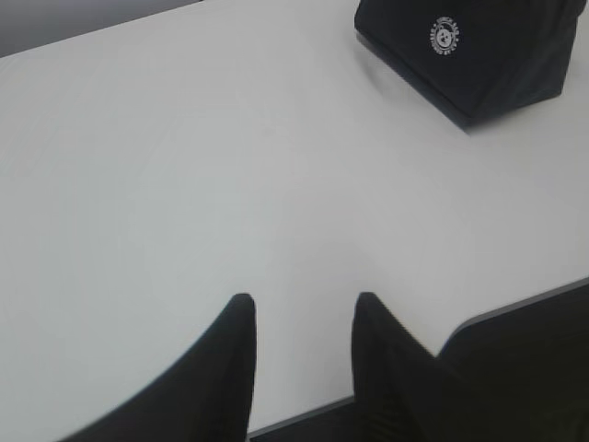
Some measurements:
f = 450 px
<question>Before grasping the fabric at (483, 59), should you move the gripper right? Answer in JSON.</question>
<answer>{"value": true}</answer>
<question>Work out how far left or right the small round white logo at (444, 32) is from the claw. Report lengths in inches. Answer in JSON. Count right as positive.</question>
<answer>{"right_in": 5.3}</answer>
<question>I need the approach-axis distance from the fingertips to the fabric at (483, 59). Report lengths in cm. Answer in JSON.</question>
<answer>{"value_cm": 31.9}</answer>
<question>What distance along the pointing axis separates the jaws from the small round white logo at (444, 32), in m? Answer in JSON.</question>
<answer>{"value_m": 0.353}</answer>
